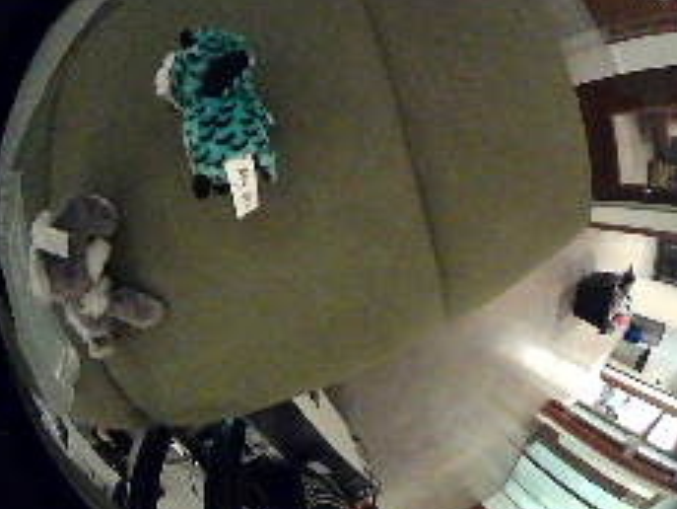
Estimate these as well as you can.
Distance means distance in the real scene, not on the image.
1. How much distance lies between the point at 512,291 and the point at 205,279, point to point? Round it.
128 cm
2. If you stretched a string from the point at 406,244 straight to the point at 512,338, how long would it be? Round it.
129 cm
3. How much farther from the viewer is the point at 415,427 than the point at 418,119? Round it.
77 cm
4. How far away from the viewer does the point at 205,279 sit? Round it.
23 cm
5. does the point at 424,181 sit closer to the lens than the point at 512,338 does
Yes
